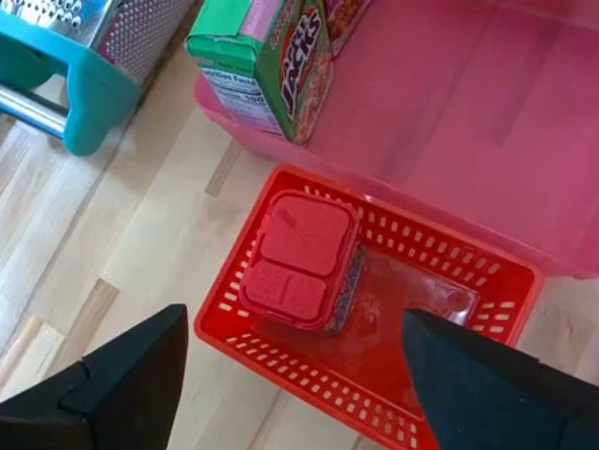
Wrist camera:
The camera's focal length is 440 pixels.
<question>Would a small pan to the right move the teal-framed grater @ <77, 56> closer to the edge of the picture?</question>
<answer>Yes</answer>
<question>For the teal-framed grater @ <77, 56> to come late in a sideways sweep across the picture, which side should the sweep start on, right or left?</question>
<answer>Right</answer>
